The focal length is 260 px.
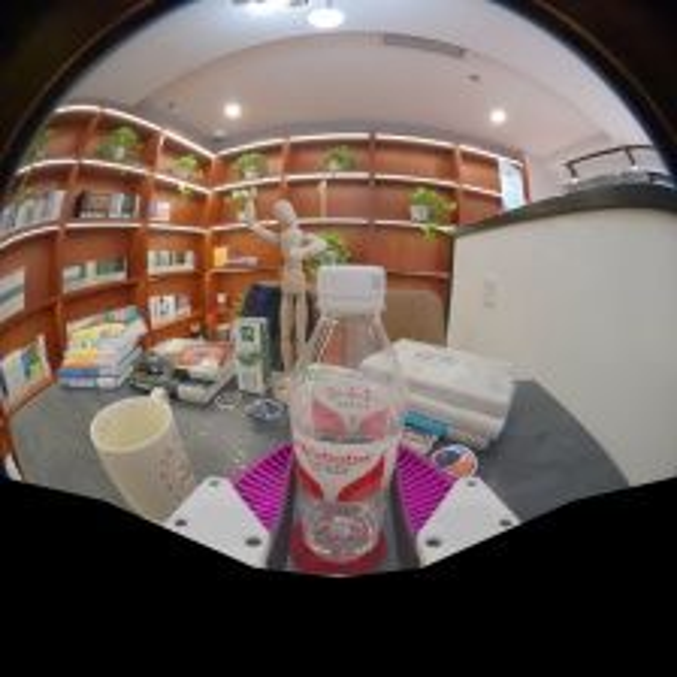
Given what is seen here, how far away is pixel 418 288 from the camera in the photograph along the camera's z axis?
91.07 inches

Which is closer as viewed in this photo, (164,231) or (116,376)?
(116,376)

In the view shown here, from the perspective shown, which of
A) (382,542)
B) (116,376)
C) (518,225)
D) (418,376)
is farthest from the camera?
(518,225)

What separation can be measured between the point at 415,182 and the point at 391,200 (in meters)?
0.289

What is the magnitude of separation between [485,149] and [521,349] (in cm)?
235.7

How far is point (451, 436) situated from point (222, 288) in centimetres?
264.5

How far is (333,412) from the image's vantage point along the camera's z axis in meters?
0.096

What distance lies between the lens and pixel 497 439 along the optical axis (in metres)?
0.320

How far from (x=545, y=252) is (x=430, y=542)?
0.656 metres

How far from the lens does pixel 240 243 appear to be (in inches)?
92.72

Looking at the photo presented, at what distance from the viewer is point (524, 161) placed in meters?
1.637

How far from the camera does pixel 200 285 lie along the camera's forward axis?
2.468m

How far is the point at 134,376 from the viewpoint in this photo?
1.366 feet

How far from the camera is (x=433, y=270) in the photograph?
224.7cm

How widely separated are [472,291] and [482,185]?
1.846 m

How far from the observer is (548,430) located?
313 mm

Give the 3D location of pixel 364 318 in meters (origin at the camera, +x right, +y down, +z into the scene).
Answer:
(0.010, -0.007, 0.102)

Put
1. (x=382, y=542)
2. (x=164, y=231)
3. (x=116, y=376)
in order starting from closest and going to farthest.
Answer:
(x=382, y=542)
(x=116, y=376)
(x=164, y=231)

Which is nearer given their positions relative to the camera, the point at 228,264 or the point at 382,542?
the point at 382,542

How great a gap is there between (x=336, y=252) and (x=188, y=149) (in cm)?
190.2

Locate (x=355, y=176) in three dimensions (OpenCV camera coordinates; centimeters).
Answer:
(13.6, -138.2, 197.2)

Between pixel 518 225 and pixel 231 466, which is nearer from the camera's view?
pixel 231 466

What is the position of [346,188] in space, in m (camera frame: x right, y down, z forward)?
(0.061, -1.337, 2.115)
